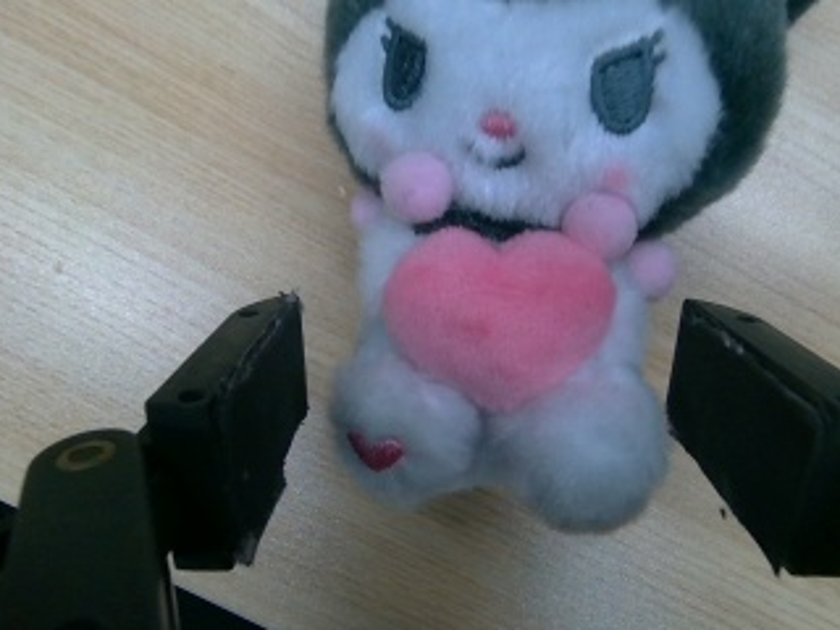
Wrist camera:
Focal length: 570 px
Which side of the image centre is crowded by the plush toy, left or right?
right
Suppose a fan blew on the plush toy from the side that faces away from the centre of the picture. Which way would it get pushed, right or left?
left
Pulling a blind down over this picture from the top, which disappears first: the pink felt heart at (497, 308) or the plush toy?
the plush toy
